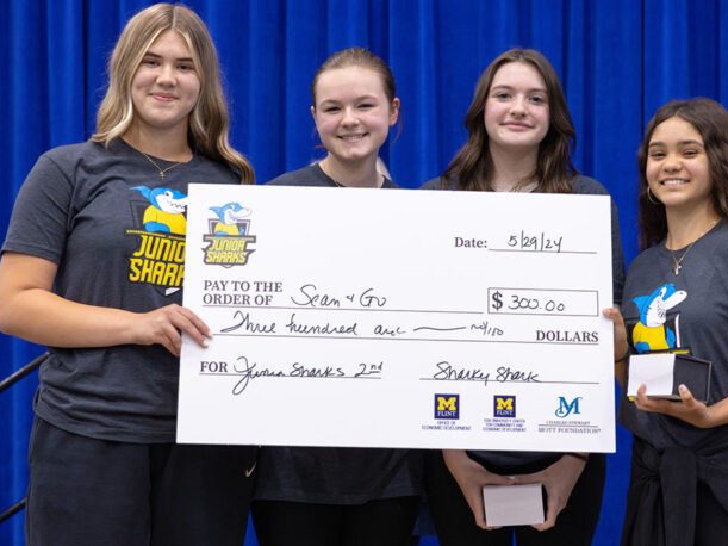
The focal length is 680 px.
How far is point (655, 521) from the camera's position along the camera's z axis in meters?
1.68

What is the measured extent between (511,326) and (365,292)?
36cm

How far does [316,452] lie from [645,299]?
3.12 feet

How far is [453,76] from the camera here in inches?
130

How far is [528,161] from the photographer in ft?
6.42

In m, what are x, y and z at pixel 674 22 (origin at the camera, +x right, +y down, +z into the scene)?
(1.49, -1.20, 3.21)

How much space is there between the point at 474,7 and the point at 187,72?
2.00 m

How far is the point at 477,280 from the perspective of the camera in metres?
1.66

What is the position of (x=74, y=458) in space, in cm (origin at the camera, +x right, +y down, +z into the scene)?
(-62, 40, 150)

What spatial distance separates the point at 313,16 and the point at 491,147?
1705 mm

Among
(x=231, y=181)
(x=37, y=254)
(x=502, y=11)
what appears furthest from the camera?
(x=502, y=11)

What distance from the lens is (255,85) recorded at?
330cm

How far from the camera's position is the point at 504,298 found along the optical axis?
1.65 meters

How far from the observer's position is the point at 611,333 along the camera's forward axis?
5.34 feet

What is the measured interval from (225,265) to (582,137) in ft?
7.34

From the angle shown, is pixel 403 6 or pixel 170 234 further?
pixel 403 6

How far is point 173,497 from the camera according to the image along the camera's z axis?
1585 millimetres

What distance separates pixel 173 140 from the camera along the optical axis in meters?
1.77

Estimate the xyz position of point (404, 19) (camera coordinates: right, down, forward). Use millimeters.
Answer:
(197, -1224, 3288)

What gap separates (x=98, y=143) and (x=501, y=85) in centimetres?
108

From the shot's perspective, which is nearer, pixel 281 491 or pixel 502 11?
pixel 281 491

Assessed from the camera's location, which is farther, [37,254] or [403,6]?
[403,6]

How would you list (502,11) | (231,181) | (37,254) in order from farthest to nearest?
1. (502,11)
2. (231,181)
3. (37,254)
